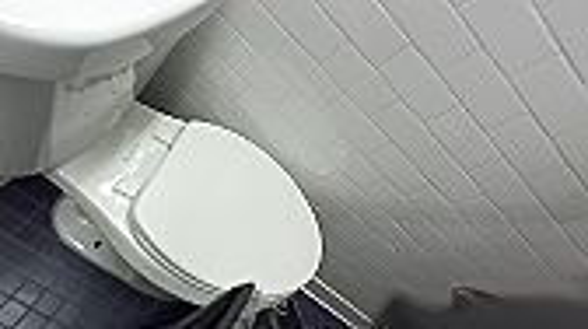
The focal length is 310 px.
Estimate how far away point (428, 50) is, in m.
0.532
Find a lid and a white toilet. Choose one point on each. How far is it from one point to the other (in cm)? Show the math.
Lid: at (222, 218), depth ≈ 64.8 cm
White toilet: at (183, 211), depth ≈ 60.1 cm
Gap across the image ≈ 6.7 cm
Depth gap = 64.8 - 60.1 = 4.7 cm
Straight-line distance = √(gap across the image² + depth gap²) = √(6.7² + 4.7²) = 8.2 cm
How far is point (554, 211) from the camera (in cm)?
66.9
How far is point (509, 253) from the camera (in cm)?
80.0
